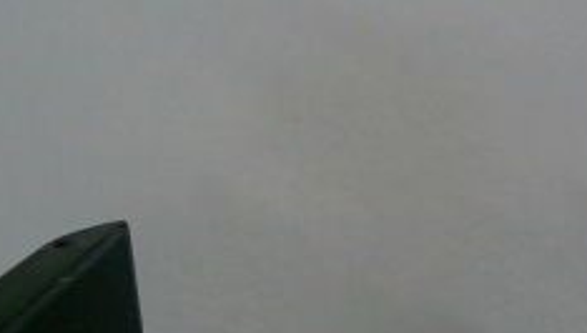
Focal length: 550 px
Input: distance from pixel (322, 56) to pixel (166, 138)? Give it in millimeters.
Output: 54 millimetres.
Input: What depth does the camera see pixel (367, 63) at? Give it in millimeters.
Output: 172 millimetres.
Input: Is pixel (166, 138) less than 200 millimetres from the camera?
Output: Yes.
